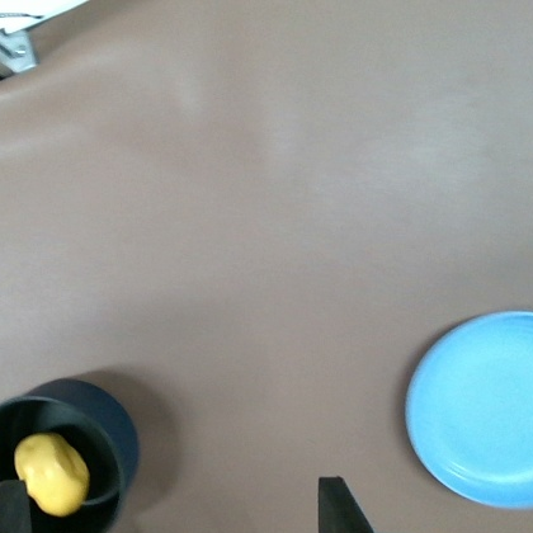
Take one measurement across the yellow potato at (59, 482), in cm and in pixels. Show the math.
Real span ≈ 9.2 cm
Edges: (29, 437), (77, 509)
Span in pixels = √((77 - 29)² + (509 - 437)²) = 87 px
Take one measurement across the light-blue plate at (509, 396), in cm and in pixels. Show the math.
Real span ≈ 19.7 cm
Edges: (507, 312), (507, 506)
Span in pixels = 506 - 312 = 194 px
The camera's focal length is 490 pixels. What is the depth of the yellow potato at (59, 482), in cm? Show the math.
Distance from the camera = focal length × real span / span in pixels = 490 × 9.2 / 87 = 51.8 cm
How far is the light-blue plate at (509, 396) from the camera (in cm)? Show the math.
Distance from the camera = focal length × real span / span in pixels = 490 × 19.7 / 194 = 49.8 cm
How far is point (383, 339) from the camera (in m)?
0.506
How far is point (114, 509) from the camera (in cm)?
49.7
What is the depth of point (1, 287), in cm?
55.5
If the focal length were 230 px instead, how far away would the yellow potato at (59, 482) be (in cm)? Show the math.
Distance from the camera = focal length × real span / span in pixels = 230 × 9.2 / 87 = 24.3 cm
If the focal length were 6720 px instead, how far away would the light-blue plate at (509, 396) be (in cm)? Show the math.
Distance from the camera = focal length × real span / span in pixels = 6720 × 19.7 / 194 = 682.4 cm
